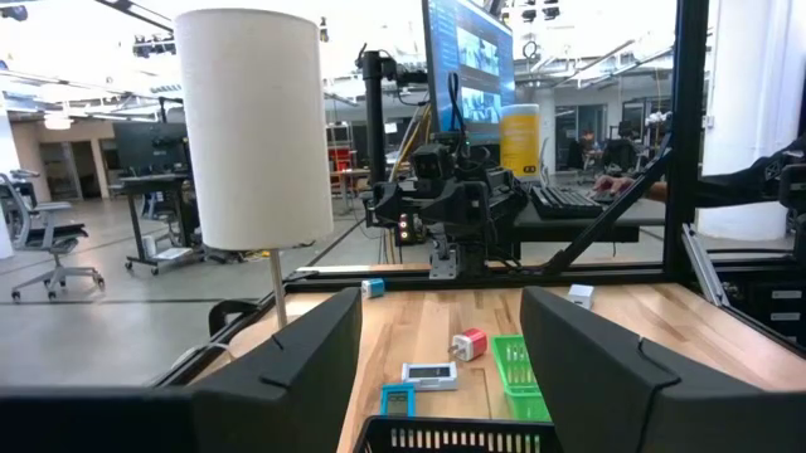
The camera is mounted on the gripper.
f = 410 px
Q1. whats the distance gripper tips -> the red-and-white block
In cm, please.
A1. About 42.2 centimeters.

